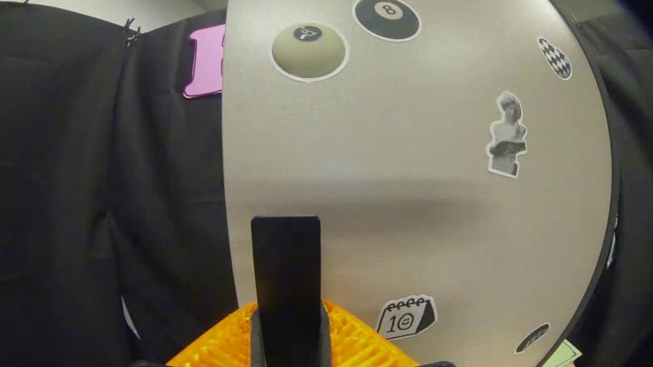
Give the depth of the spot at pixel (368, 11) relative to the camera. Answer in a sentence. It's roughly 6.4in from the lens.
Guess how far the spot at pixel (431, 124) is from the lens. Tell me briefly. Close to 6.5in.
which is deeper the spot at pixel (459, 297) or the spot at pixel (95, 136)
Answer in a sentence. My answer is the spot at pixel (95, 136).
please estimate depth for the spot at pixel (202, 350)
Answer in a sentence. I'd estimate 3.2in.
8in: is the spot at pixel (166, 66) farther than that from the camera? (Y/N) Y
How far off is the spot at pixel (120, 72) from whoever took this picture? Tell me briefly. About 12.6in from the camera.
